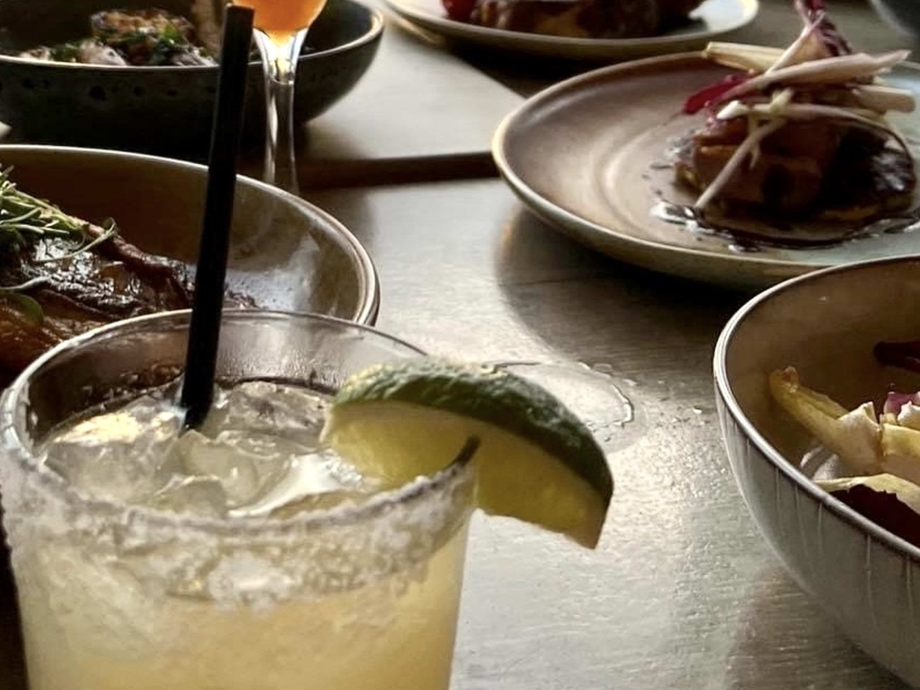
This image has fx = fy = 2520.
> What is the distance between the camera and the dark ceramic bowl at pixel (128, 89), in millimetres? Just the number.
1033
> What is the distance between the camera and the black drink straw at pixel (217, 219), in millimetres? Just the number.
626
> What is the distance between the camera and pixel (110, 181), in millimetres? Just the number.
918
